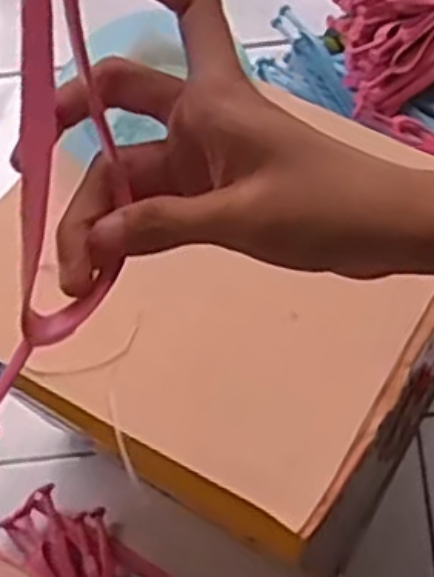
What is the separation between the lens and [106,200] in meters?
0.319

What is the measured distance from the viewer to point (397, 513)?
72.7 centimetres

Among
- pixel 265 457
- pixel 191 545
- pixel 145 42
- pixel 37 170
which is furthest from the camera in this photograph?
pixel 191 545

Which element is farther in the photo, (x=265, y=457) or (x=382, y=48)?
(x=382, y=48)

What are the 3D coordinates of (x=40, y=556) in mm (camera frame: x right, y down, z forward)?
(-129, 197, 739)

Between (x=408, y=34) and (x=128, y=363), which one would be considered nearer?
(x=128, y=363)

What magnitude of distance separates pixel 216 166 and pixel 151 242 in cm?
3.3

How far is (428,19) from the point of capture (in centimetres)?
78.4

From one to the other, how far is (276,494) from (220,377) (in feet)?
0.244

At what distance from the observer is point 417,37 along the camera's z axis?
784 mm

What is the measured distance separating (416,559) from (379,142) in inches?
13.07

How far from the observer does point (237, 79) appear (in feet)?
0.954

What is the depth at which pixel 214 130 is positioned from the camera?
11.36 inches

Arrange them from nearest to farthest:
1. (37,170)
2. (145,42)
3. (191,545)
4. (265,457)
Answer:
(37,170) → (265,457) → (145,42) → (191,545)

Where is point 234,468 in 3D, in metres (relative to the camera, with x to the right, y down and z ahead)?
(0.011, 0.097, 0.519)

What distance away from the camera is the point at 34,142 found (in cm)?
30.0

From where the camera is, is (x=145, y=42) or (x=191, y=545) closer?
(x=145, y=42)

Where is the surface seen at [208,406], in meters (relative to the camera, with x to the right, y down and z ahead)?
(-0.004, 0.066, 0.537)

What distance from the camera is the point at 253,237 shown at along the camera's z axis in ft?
0.945

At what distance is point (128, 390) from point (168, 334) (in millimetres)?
38

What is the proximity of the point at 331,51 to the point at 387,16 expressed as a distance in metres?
0.099

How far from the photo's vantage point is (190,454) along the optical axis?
52.7cm

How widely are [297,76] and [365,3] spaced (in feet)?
0.380
